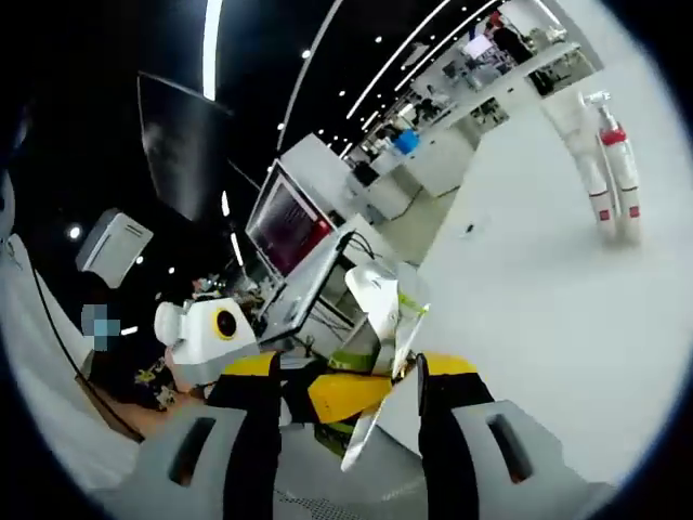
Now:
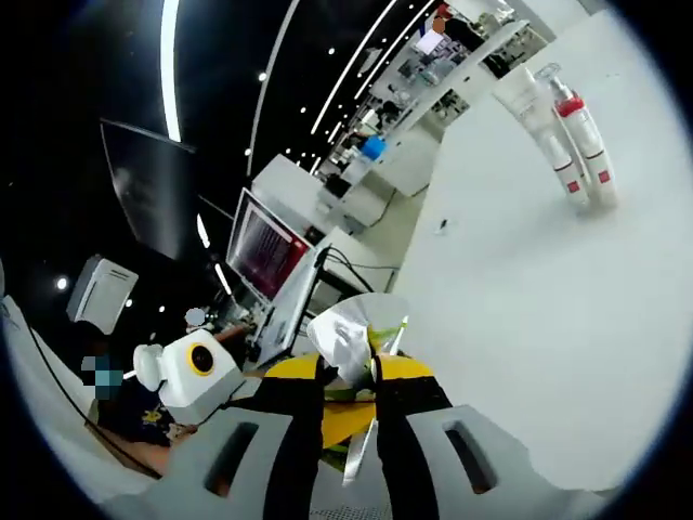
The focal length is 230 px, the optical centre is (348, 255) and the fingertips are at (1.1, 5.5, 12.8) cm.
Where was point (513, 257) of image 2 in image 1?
[536, 272]
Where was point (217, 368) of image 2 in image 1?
[237, 335]
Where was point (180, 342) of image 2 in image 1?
[206, 305]
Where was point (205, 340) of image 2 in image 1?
[230, 306]
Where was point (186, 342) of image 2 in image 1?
[212, 306]
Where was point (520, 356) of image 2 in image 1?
[529, 370]
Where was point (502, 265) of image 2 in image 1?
[524, 279]
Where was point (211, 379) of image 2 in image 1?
[231, 344]
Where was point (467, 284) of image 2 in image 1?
[487, 291]
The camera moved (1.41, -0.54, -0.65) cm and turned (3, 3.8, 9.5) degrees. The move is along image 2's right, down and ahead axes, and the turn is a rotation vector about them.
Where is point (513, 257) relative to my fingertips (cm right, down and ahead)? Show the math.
Match in image 1: (536, 272)
Lens distortion: too large to triangulate
Depth by eye ≈ 26.3 cm
Right of the camera ≈ 23.3 cm
Down from the camera ≈ 0.2 cm
Offset = (right, down, depth) - fingertips = (23.3, 0.2, 26.3) - (1.1, 5.5, 12.8) = (22.2, -5.3, 13.5) cm
Would closing now pinch that exact spot? no
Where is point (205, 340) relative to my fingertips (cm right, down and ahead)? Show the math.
Match in image 1: (230, 306)
Lens distortion: large, but it has little effect on this depth
Without the rotation = (230, 306) rotated by (-3, -3.8, -9.5) degrees = (220, 342)
Disparity in x = 220 - 205 = 15 px
Pixels from centre = 220 - 348 = -128 px
Depth = (focal length · move right - pixels from centre · move ahead) / disparity = (230 · 1.41 - (-128) · (-0.65)) / 15 = (324.3 - 83.2) / 15 = 241.1 / 15 = 16.1 cm
Right of the camera ≈ -12.5 cm
Down from the camera ≈ 7.4 cm
Offset = (right, down, depth) - fingertips = (-12.5, 7.4, 16.1) - (1.1, 5.5, 12.8) = (-13.6, 1.9, 3.3) cm
Would closing now pinch that exact spot? no
